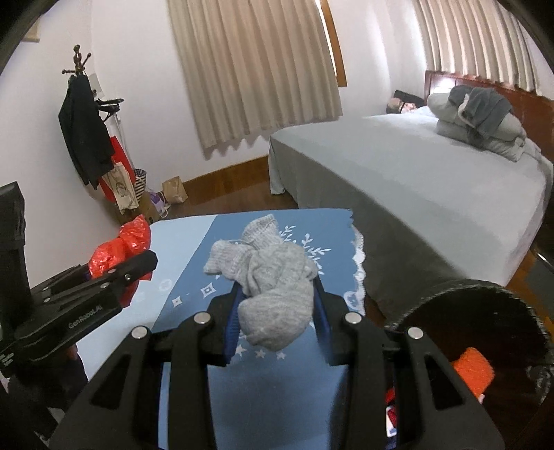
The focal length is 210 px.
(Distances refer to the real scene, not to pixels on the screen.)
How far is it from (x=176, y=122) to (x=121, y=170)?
853 mm

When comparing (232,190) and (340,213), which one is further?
(232,190)

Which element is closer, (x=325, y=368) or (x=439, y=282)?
(x=325, y=368)

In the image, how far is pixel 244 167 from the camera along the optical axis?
2127mm

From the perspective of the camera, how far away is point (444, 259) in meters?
0.354

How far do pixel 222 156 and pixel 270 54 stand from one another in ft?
3.844

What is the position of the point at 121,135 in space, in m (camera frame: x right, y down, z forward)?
(-1.561, -0.912, 1.518)

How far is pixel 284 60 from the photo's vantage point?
1.589m

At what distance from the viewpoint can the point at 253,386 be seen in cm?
19.6

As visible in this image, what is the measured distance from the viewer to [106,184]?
104.4 cm

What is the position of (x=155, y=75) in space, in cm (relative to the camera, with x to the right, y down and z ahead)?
(-117.4, -145.4, 137.6)

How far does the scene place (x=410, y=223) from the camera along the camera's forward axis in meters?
0.464

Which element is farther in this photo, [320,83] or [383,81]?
[383,81]

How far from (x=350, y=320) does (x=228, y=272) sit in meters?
0.069

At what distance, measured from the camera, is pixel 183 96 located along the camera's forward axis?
62.83 inches

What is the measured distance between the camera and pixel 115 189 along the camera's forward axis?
1107 millimetres

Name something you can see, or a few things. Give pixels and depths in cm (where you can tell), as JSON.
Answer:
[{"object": "dark round bin", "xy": [485, 332]}, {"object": "table", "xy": [294, 398], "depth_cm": 17.7}, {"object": "red bag", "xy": [118, 249], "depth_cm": 14.2}, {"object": "bunched grey sock", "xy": [274, 284], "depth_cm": 10.3}]

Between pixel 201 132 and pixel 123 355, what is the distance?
2.102 meters
